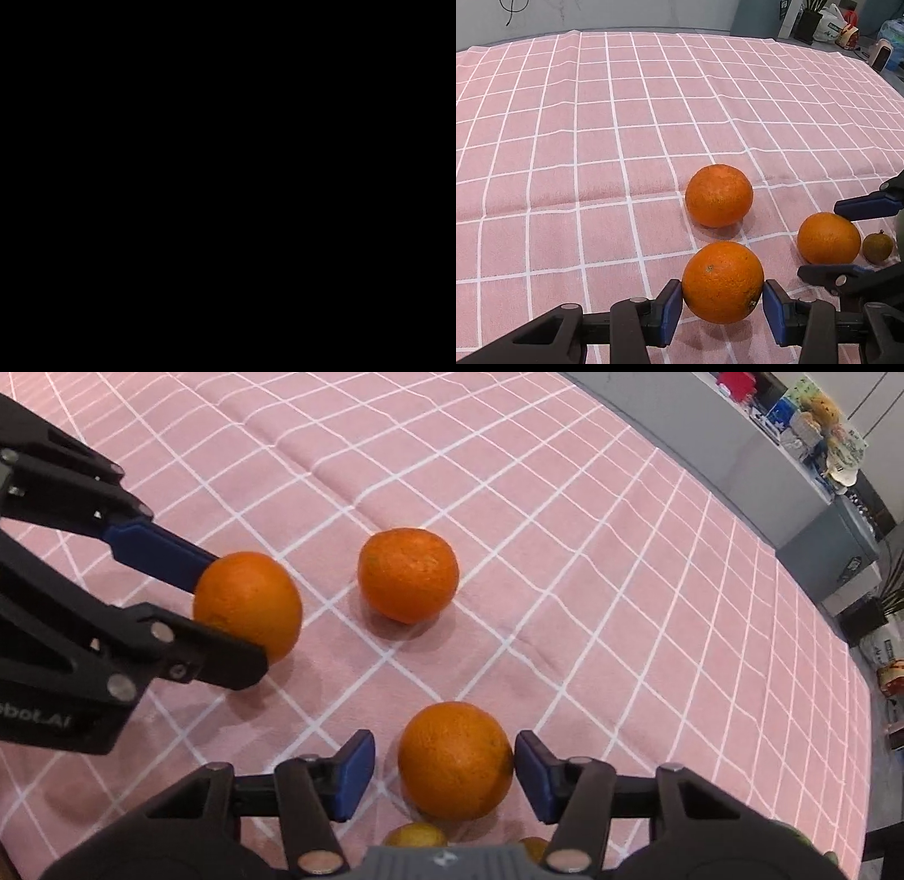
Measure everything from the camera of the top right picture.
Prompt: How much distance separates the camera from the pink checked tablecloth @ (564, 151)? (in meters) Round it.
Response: ~0.26 m

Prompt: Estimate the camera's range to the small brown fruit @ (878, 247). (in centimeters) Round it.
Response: ~21 cm

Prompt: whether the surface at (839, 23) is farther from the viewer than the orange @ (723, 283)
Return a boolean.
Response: true

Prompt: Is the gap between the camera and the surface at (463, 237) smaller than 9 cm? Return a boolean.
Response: false

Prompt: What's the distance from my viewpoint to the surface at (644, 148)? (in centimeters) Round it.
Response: ~27 cm

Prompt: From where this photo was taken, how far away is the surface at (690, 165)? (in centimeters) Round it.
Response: ~27 cm

